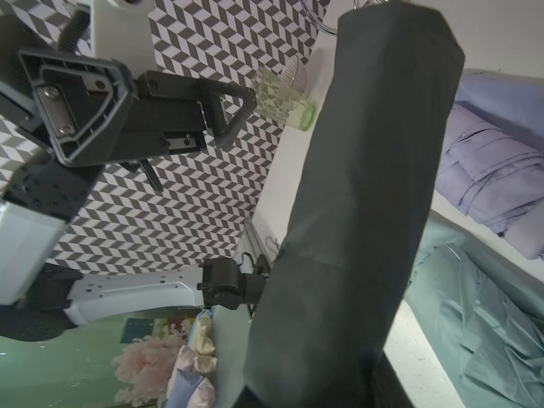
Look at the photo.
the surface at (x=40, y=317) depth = 34.9 centimeters
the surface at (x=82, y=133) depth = 17.3 centimeters
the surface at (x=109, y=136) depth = 17.7 centimeters
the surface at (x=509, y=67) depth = 19.5 centimeters
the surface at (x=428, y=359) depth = 19.7 centimeters
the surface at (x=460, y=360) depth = 13.9 centimeters
